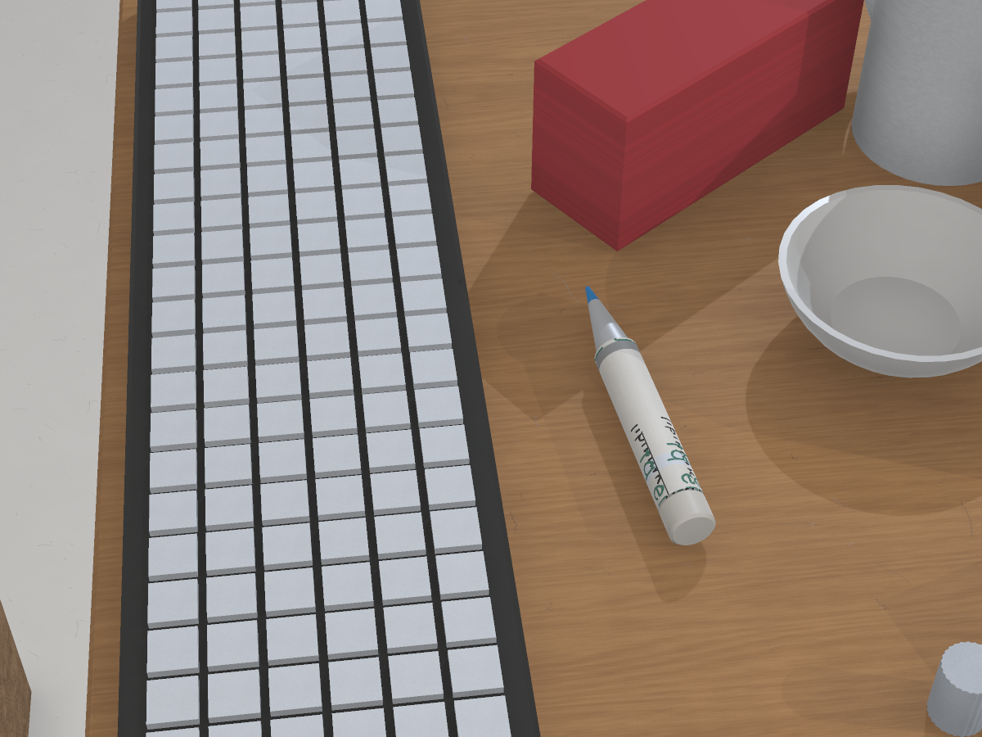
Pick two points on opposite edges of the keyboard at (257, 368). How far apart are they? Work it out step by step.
True span ≈ 13.0 cm
Opposite edges: (128, 368), (479, 368)
Span in pixels = 479 - 128 = 351 px
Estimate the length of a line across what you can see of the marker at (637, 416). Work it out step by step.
True span ≈ 1.6 cm
Opposite edges: (621, 423), (663, 405)
Span in pixels = √((663 - 621)² + (423 - 405)²) = 46 px
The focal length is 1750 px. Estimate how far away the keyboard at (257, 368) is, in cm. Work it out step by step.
Distance from the camera = focal length · true span / span in pixels = 1750 · 13.0 / 351 = 64.8 cm
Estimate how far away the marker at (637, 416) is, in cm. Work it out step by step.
Distance from the camera = focal length · true span / span in pixels = 1750 · 1.6 / 46 = 60.9 cm
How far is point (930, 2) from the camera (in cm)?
68.4
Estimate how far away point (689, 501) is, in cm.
60.1
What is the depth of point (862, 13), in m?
0.827
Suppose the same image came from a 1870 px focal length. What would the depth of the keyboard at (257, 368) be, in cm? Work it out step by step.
Distance from the camera = focal length · true span / span in pixels = 1870 · 13.0 / 351 = 69.3 cm
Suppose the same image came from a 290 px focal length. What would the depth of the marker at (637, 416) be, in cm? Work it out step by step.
Distance from the camera = focal length · true span / span in pixels = 290 · 1.6 / 46 = 10.1 cm
